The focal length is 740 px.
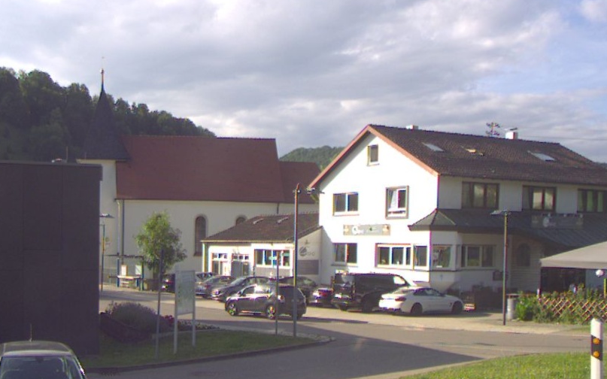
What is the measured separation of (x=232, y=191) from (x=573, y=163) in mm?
31643

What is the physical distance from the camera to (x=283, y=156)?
7819cm

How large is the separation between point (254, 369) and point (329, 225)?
101ft

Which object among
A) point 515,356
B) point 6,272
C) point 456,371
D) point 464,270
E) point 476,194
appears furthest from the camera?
point 476,194

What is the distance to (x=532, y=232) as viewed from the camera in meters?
42.9

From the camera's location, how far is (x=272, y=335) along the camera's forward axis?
23.3m

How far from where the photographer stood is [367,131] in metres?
46.4

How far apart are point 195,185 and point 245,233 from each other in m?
20.1

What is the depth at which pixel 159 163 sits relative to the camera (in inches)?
2854

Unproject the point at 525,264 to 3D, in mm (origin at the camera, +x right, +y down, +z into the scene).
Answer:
(12169, 4137, 44320)

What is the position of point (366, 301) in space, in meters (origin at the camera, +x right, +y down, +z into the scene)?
(3.19, 5.53, 39.07)

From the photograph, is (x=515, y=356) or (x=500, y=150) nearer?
(x=515, y=356)

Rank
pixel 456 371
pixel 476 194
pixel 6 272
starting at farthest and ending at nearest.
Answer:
pixel 476 194 > pixel 6 272 > pixel 456 371

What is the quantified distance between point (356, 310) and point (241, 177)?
37988 mm

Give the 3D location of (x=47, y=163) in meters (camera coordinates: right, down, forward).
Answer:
(-7.63, -0.81, 21.47)

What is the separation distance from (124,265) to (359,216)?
30.7m

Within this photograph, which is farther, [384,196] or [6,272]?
[384,196]

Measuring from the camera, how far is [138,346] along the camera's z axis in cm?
2252

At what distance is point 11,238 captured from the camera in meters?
20.9

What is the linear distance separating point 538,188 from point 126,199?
37673mm

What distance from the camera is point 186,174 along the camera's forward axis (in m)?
72.4

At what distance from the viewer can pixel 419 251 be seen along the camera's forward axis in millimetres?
42707

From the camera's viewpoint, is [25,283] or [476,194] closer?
[25,283]
